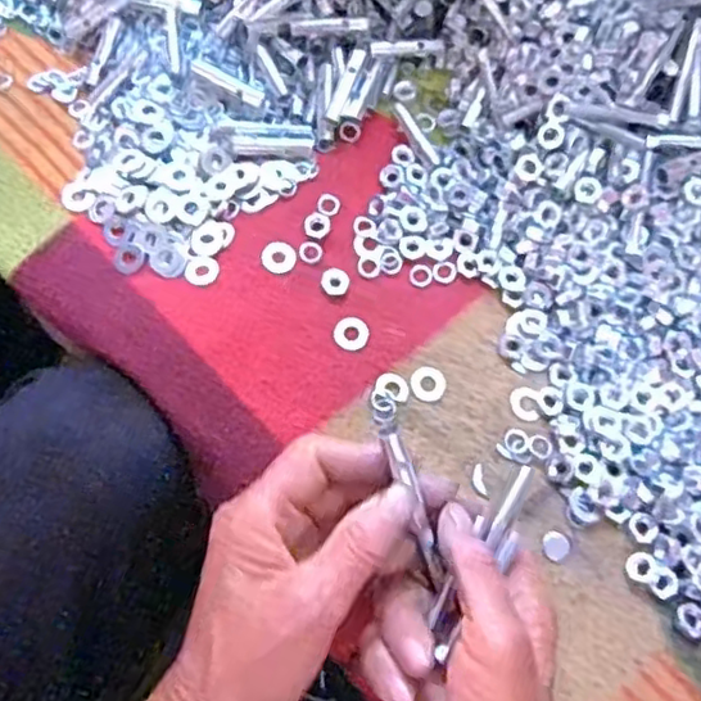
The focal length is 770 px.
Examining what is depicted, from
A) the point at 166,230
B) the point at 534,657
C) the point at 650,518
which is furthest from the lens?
the point at 166,230

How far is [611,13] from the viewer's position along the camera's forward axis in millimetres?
373

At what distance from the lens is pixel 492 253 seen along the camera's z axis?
0.40 m

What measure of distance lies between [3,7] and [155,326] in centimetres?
23.9

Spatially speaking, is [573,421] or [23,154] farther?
[23,154]

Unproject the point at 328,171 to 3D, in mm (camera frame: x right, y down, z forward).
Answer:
(-13, -100, 420)

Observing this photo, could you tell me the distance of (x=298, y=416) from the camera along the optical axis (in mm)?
382

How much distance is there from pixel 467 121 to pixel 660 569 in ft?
0.79

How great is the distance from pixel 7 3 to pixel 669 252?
41.4cm

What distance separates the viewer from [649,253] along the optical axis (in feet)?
1.28

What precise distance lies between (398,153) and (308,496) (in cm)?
20.4

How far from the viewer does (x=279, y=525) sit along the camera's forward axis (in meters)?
0.30

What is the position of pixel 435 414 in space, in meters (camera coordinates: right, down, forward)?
(0.042, 0.030, 0.385)

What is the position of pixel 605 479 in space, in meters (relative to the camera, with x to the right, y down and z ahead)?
(0.119, 0.059, 0.372)

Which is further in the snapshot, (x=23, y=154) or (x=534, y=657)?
(x=23, y=154)

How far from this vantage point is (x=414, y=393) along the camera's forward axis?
0.39 metres

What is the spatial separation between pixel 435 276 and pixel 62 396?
20.1cm

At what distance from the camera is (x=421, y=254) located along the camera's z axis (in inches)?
16.15

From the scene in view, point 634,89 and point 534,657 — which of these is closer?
point 534,657

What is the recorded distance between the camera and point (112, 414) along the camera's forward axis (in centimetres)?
38.9

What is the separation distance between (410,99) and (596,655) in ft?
0.97

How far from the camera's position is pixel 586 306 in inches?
15.34

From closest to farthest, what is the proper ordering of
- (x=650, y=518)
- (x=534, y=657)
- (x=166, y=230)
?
(x=534, y=657), (x=650, y=518), (x=166, y=230)
